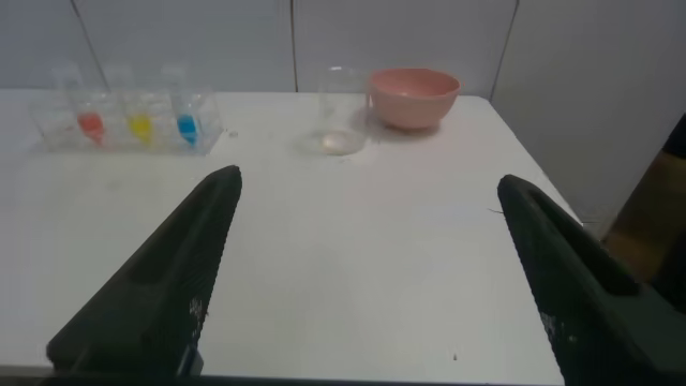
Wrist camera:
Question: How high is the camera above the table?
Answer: approximately 0.265 m

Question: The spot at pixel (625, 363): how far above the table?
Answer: approximately 0.199 m

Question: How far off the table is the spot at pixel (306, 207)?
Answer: approximately 0.000 m

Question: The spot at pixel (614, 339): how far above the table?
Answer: approximately 0.201 m

